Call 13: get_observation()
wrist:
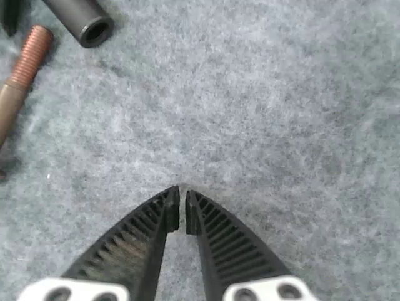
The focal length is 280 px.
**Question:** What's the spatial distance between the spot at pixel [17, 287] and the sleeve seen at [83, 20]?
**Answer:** About 4.8 inches, straight-line.

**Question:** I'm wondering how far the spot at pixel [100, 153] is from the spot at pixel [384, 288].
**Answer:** I'd say 5.8 inches.

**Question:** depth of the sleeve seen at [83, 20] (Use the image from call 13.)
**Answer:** Close to 4.6 inches.

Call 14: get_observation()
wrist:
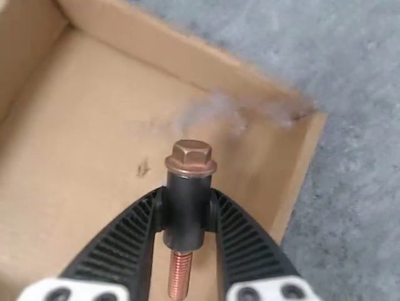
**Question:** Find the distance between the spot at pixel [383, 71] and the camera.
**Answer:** Around 8.1 inches.

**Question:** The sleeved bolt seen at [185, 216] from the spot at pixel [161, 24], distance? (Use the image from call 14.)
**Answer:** Somewhere around 3.8 inches.

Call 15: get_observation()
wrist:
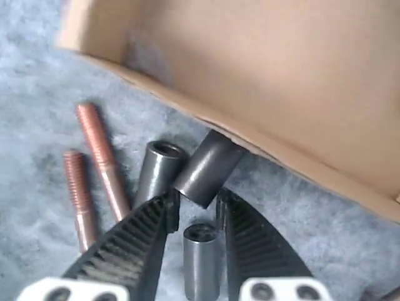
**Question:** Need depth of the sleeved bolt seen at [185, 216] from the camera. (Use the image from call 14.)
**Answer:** 4.4 inches or so.

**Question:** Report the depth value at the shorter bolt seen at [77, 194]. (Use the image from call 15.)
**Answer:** It's 5.5 inches away.

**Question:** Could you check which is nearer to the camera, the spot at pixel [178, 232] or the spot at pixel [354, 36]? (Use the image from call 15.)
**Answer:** Closer: the spot at pixel [354, 36]

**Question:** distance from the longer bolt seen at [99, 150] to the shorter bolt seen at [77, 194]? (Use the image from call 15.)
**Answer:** Around 1.0 inches.

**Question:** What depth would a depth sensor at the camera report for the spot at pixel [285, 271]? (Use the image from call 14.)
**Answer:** 3.2 inches from the camera.

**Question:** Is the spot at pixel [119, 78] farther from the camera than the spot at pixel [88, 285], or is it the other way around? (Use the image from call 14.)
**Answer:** The spot at pixel [119, 78], by depth.

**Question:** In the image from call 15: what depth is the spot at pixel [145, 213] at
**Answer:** Depth: 4.4 inches.

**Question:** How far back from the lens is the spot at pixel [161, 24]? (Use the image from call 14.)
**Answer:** That's 5.7 inches.

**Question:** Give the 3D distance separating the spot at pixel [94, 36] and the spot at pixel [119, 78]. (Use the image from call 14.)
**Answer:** roughly 1.3 inches

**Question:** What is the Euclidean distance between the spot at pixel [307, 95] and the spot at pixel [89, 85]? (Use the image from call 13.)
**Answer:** approx 4.1 inches

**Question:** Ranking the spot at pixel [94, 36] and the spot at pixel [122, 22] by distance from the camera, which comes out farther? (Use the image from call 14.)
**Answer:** The spot at pixel [94, 36], it's more distant.

